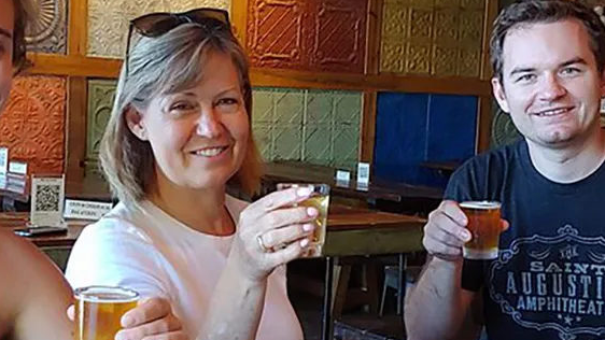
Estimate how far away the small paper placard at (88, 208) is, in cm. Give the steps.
Endpoints: (64, 205), (111, 208)
Actual size ≈ 19.0 cm
Size in the image = √((111 − 64)² + (208 − 205)²) = 47 px
Focal length ≈ 1140 px
Distance = focal length × actual size / size in the image = 1140 × 19.0 / 47 = 460.9 cm
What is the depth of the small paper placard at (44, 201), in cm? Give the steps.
Endpoints: (46, 175), (46, 226)
Actual size ≈ 19.3 cm
Size in the image = 226 − 175 = 51 px
Distance = focal length × actual size / size in the image = 1140 × 19.3 / 51 = 431.4 cm
